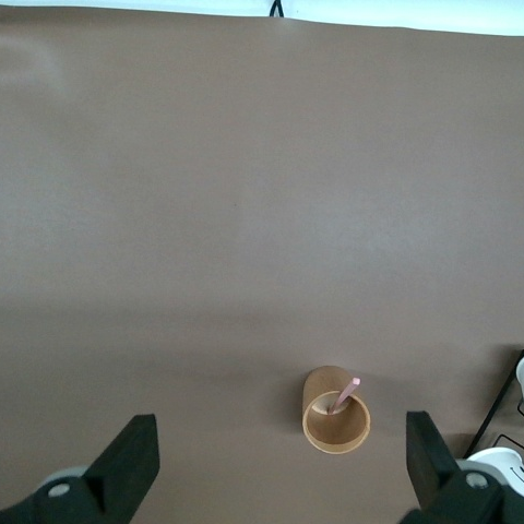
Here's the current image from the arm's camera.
> If the robot's leftward approach in the camera view was meant to end in line with the tan cup, which error did it make, overshot or stopped short?
overshot
> Sweeping left in the camera image, does the gripper travel away from or toward the tan cup?
away from
